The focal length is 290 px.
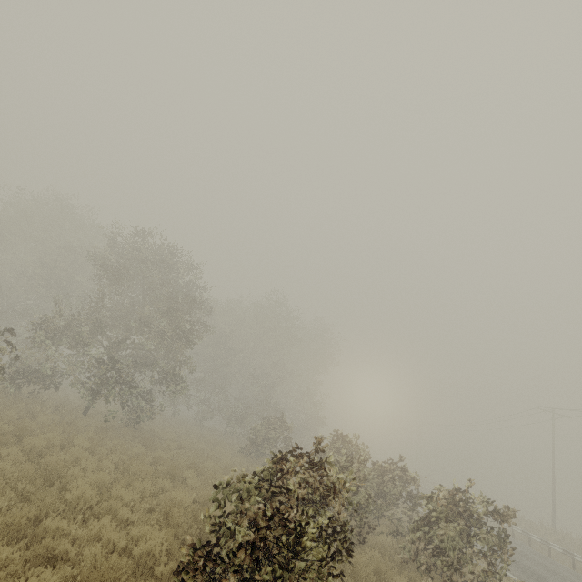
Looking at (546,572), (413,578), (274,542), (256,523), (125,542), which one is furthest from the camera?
(546,572)

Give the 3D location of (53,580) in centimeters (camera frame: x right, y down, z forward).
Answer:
(-311, 379, 381)

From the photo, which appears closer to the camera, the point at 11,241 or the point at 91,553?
the point at 91,553

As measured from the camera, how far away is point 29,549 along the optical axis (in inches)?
198

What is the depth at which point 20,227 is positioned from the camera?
80.0 feet

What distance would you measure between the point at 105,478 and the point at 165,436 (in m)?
12.0

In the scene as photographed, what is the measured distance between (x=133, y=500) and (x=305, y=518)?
6173mm

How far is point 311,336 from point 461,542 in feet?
112

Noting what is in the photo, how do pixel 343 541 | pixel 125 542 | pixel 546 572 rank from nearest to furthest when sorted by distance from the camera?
1. pixel 343 541
2. pixel 125 542
3. pixel 546 572

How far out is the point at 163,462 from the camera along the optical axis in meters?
11.7

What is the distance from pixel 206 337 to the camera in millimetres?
33000

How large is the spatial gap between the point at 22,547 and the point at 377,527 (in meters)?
12.1

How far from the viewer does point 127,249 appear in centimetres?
1848

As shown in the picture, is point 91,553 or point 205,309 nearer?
point 91,553

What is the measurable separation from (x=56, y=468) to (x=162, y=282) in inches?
537

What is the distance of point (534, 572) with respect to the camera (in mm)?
13086

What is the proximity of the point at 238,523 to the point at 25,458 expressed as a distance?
26.4 ft

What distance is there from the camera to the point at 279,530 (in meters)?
3.63

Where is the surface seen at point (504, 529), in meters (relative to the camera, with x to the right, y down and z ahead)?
(6.18, 6.91, 8.43)

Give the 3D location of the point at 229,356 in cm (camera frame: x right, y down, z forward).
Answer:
(-660, 699, 3130)

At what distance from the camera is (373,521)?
42.0 feet

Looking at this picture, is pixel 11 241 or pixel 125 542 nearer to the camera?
pixel 125 542
